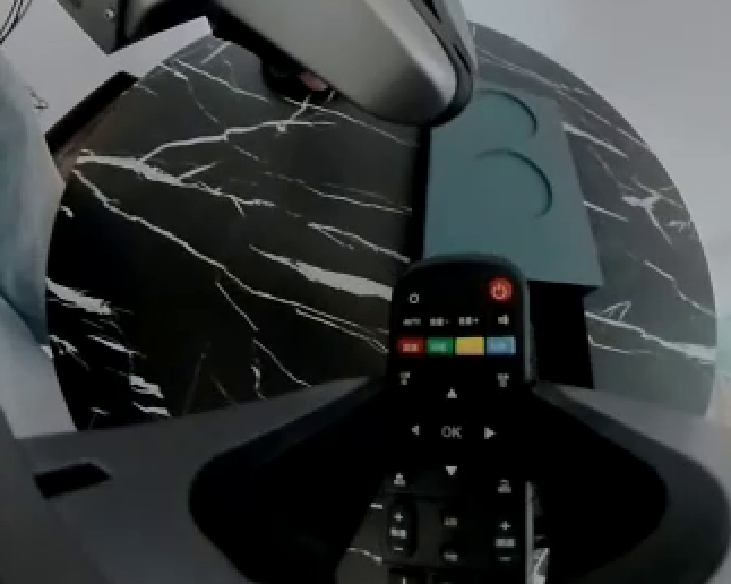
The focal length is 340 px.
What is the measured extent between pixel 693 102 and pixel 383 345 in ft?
2.371

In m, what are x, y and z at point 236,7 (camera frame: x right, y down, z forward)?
(-0.034, -0.062, 0.063)

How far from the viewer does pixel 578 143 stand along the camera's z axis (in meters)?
0.388

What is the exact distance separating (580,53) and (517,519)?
69.5 centimetres

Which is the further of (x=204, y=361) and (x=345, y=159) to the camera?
(x=345, y=159)

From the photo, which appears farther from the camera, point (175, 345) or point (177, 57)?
point (177, 57)

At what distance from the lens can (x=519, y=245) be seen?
0.240 metres

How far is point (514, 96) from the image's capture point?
309 millimetres

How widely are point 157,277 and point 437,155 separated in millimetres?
260

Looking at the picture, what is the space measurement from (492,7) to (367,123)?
1.256 ft

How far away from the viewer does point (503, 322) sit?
3.72 inches

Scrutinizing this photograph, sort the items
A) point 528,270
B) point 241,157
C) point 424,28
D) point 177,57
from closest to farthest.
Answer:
point 424,28 → point 528,270 → point 241,157 → point 177,57

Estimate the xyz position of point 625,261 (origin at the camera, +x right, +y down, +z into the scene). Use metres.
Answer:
(0.299, -0.024, 0.322)

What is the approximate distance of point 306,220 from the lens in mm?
318

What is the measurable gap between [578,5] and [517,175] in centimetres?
44.5

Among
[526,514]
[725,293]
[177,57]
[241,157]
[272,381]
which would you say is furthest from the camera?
[725,293]

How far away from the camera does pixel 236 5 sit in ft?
0.205

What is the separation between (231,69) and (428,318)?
1.468ft

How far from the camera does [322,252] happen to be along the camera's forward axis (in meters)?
0.308

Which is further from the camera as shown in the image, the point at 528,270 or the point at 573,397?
the point at 528,270

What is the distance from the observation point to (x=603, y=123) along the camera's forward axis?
0.414 m

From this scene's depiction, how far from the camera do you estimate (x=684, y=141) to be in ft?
1.507

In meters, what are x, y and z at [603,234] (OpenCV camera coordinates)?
(0.276, -0.060, 0.333)
